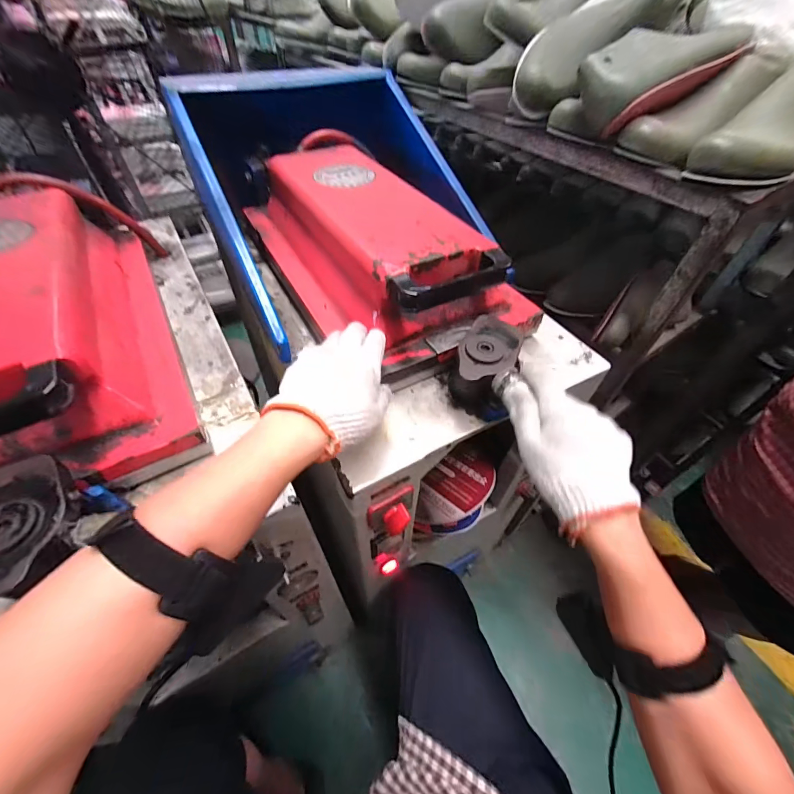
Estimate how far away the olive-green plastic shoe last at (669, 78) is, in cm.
44.2
